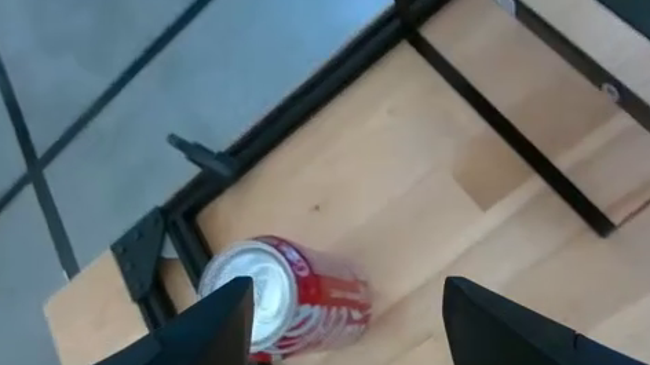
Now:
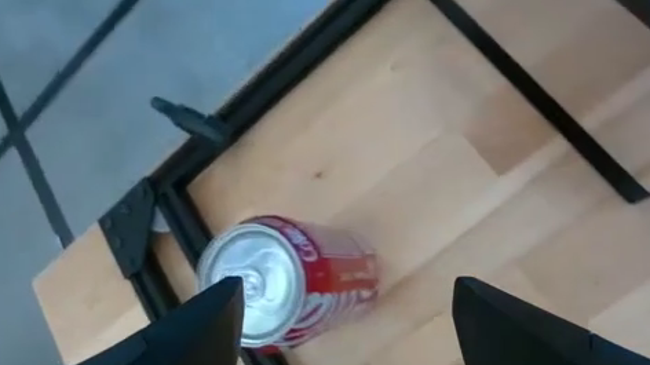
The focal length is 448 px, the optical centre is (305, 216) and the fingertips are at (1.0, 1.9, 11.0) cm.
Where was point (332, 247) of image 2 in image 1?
[324, 267]
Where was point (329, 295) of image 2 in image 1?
[319, 307]
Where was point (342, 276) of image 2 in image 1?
[333, 293]
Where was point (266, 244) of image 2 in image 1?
[263, 259]
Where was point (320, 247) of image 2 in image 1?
[312, 264]
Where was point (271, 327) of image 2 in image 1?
[265, 334]
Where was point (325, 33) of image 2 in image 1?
[329, 80]
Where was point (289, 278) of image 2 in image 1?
[283, 290]
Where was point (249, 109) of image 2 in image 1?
[256, 147]
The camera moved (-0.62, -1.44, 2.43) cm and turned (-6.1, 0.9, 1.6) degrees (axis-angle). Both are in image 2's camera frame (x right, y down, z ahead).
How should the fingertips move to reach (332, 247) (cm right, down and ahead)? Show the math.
Match in image 1: (324, 267)
Lens distortion: small
Corrected for the turn = (324, 267) rotated by (6.1, -0.9, -1.6) degrees = (318, 219)
Disparity in y = 219 − 247 = -28 px
Pixels from centre = 219 − 216 = 3 px
Depth = (focal length × move down − pixels from centre × move ahead) / disparity = (448 × (-1.44) − 3 × 2.43) / (-28) = (-645.12 − 7.29) / (-28) = -652.41 / (-28) = 23.3 cm
Right of the camera = (x − centre x) × depth / focal length = (332 − 305) × 23.3 / 448 = 1.4 cm
Down from the camera = (y − centre y) × depth / focal length = (247 − 216) × 23.3 / 448 = 1.6 cm
From the fingertips = (right, down, depth) − fingertips = (1.4, 1.6, 23.3) − (1.0, 1.9, 11.0) = (0.4, -0.3, 12.3) cm
Would closing now pinch that exact spot? no
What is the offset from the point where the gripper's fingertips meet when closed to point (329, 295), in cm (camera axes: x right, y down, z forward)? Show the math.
Match in image 1: (319, 307)
Lens distortion: small
Corrected for the turn = (319, 307) rotated by (6.1, -0.9, -1.6) degrees = (314, 258)
Disparity in y = 258 − 295 = -37 px
Pixels from centre = 258 − 216 = 42 px
Depth = (focal length × move down − pixels from centre × move ahead) / disparity = (448 × (-1.44) − 42 × 2.43) / (-37) = (-645.12 − 102.06) / (-37) = -747.18 / (-37) = 20.2 cm
Right of the camera = (x − centre x) × depth / focal length = (329 − 305) × 20.2 / 448 = 1.1 cm
Down from the camera = (y − centre y) × depth / focal length = (295 − 216) × 20.2 / 448 = 3.6 cm
From the fingertips = (right, down, depth) − fingertips = (1.1, 3.6, 20.2) − (1.0, 1.9, 11.0) = (0.1, 1.7, 9.2) cm
Would closing now pinch that exact spot? no
